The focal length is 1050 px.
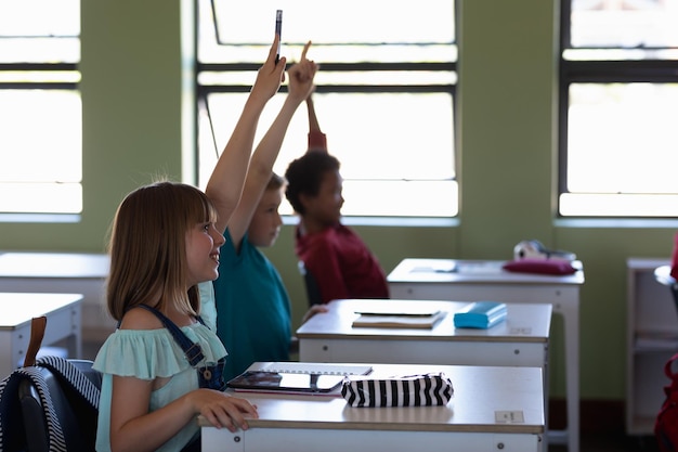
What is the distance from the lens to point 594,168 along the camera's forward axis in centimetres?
540

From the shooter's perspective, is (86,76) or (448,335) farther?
(86,76)

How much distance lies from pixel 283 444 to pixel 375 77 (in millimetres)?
3747

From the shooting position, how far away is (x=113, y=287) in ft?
6.77

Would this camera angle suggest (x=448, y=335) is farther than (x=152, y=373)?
Yes

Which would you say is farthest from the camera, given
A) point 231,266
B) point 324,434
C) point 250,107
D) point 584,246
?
point 584,246

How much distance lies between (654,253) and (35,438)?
3.73 metres

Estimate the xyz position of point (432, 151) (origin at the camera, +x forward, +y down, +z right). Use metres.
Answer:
(5.55, -0.40, 0.50)

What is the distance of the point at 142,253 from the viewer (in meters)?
2.05

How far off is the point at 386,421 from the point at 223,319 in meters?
1.07

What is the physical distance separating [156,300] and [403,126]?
11.9 feet

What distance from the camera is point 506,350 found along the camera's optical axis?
2.95m

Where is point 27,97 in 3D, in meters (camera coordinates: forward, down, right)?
(5.71, -0.70, -1.70)

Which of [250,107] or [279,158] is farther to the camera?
[279,158]

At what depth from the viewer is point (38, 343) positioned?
208cm

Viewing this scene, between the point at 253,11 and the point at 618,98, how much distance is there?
1.96 meters

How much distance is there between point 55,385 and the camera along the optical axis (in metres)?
2.19

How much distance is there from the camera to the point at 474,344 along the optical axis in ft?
9.72

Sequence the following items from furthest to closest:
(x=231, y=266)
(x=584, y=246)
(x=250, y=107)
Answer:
1. (x=584, y=246)
2. (x=231, y=266)
3. (x=250, y=107)

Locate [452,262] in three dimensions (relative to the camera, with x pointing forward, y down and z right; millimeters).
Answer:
(4777, 168, 516)

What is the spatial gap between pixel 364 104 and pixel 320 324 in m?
2.56

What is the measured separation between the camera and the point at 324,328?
122 inches

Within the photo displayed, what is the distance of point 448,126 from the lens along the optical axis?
5508 mm
